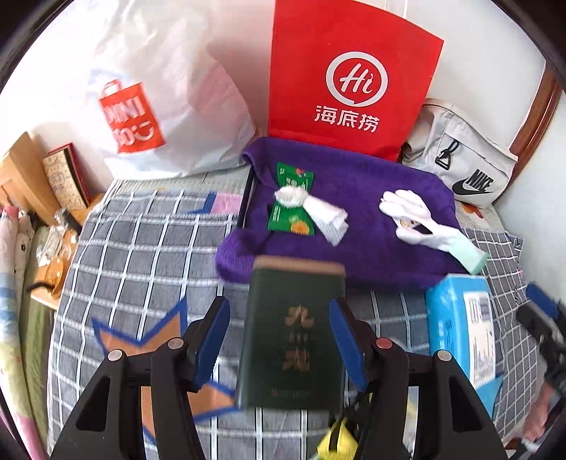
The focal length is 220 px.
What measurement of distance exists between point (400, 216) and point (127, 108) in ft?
1.23

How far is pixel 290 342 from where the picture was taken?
0.14m

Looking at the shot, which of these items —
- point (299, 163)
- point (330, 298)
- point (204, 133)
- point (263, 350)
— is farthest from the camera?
point (299, 163)

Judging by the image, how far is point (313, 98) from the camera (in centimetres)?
24.4

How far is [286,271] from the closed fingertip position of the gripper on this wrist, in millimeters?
44

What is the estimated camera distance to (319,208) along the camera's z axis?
249mm

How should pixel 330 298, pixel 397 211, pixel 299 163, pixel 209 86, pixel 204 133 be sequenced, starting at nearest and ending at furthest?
pixel 330 298 → pixel 209 86 → pixel 204 133 → pixel 397 211 → pixel 299 163

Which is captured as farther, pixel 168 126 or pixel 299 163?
pixel 299 163

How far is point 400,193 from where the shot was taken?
29.0cm

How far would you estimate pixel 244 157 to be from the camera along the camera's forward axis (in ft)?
0.94

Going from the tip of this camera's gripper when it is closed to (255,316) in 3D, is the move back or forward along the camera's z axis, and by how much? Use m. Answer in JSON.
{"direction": "forward", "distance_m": 0.022}

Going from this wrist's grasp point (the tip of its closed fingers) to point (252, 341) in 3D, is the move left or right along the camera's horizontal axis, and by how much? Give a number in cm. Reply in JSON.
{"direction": "left", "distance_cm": 1.9}

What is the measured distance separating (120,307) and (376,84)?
42.3 cm

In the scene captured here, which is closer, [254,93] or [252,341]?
[252,341]

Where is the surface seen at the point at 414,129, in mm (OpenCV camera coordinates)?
(245, -211, 296)

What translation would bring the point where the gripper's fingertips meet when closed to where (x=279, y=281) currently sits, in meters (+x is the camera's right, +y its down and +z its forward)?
(0.001, -0.007, 0.037)

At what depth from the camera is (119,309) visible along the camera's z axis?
19.0 cm

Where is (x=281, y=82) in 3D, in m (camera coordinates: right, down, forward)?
(0.002, -0.216, 0.229)

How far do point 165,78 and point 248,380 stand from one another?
270 millimetres

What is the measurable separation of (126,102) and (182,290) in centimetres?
21.9

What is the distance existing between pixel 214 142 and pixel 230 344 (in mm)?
241

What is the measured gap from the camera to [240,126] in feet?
0.89

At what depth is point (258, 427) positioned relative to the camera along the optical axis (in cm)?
15.2

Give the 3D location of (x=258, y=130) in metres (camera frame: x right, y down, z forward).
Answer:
(-0.034, -0.186, 0.315)

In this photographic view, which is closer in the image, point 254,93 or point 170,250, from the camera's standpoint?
point 170,250

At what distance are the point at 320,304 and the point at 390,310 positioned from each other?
0.12 meters

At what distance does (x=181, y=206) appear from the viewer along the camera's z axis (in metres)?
0.27
